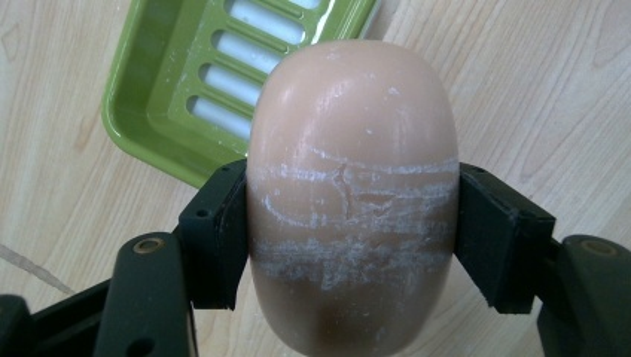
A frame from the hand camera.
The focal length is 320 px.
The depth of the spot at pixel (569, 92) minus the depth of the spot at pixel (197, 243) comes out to 3.3 inches.
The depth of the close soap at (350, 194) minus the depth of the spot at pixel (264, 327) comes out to -5.0 inches.
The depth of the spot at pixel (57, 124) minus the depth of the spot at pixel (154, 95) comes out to 1.1 inches.
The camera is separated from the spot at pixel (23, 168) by 7.5 inches.
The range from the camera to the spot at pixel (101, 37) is 6.7 inches.
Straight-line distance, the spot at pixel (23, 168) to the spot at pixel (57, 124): 1.4 inches.
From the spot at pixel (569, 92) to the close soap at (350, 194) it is 5.8 inches.
